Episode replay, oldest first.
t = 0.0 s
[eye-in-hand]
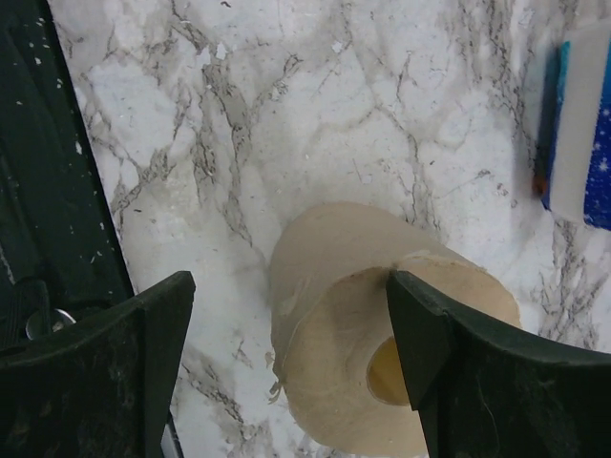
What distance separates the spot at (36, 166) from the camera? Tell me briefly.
Depth: 21.4 centimeters.
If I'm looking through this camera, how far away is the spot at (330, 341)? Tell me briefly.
About 14.7 centimeters.
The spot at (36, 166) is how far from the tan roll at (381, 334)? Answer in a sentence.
That's roughly 21.2 centimeters.
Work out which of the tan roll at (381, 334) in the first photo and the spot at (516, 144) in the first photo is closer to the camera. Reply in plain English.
The tan roll at (381, 334) in the first photo, I think.
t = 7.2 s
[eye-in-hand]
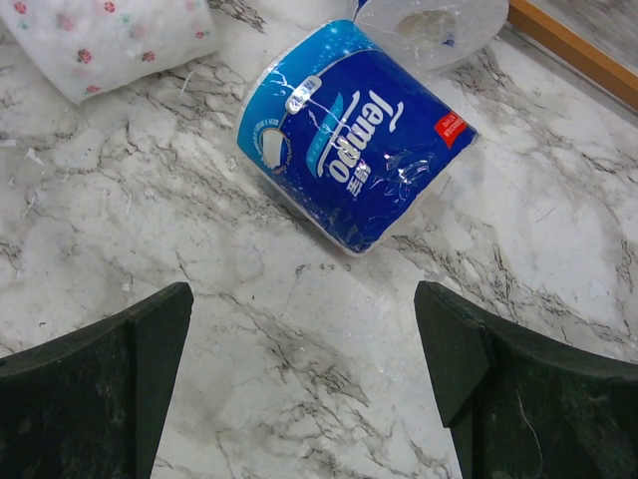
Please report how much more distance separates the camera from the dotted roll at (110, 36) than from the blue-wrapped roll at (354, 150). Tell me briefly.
Something like 3.7 centimeters.
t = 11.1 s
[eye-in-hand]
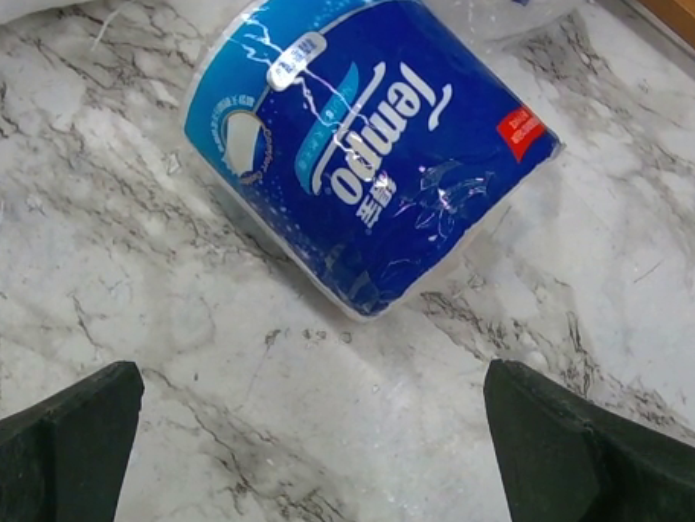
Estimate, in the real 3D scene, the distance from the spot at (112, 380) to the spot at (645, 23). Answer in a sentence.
It's about 34.6 centimeters.
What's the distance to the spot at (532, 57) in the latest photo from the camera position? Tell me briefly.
Estimated at 33.3 centimeters.
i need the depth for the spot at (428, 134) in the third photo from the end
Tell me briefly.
Around 24.6 centimeters.
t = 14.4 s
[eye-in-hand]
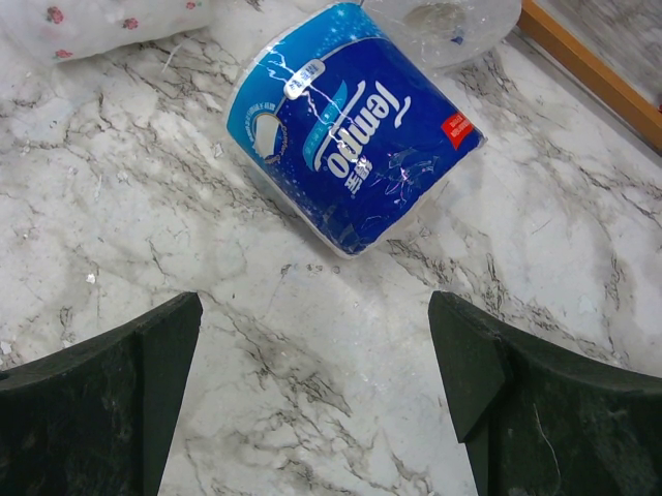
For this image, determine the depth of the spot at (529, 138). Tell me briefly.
Estimated at 32.1 centimeters.
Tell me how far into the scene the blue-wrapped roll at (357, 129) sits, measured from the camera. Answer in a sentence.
I'd say 20.0 centimeters.
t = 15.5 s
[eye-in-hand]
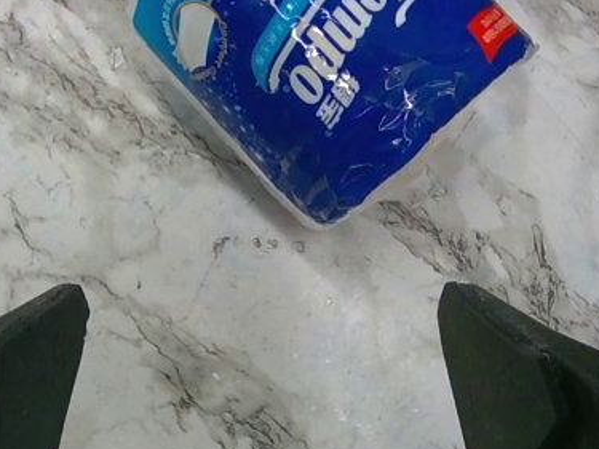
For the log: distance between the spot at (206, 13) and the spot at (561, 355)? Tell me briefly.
Best guess: 15.8 centimeters.
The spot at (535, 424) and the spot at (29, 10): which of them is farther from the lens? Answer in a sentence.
The spot at (29, 10) sits farther back.
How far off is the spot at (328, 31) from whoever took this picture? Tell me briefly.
19.8 centimeters, roughly.
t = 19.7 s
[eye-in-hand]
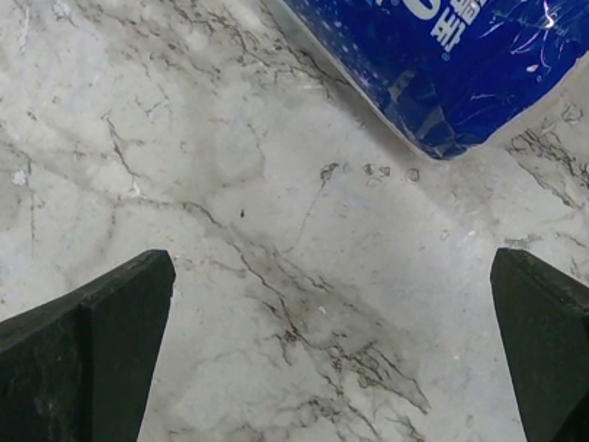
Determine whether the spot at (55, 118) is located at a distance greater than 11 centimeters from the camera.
Yes.
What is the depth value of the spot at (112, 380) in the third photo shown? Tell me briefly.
Maybe 12.8 centimeters.
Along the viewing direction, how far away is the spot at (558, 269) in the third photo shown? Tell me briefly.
Approximately 31.1 centimeters.
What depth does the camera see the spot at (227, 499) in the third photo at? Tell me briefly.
Depth: 27.2 centimeters.
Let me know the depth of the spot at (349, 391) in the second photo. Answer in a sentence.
The depth is 28.6 centimeters.
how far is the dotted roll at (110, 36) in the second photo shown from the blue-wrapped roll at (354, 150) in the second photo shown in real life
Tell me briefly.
Estimated: 17.6 centimeters.
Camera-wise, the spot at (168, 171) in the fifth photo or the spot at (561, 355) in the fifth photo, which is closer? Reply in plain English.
The spot at (561, 355) in the fifth photo, by the look of it.
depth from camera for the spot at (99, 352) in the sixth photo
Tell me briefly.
11.1 centimeters.
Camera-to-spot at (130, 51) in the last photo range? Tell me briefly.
About 24.7 centimeters.
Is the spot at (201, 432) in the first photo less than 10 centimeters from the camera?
No.
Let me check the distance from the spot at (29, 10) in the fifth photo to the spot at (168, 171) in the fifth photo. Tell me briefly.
Straight line: 10.0 centimeters.
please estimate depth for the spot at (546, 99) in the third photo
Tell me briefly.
32.9 centimeters from the camera.
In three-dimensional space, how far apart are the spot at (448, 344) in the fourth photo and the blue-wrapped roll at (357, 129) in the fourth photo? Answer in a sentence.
My estimate is 11.7 centimeters.
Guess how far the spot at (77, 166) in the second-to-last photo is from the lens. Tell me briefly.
Estimated at 28.3 centimeters.
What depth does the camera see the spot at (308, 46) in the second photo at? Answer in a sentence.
I'd estimate 21.5 centimeters.
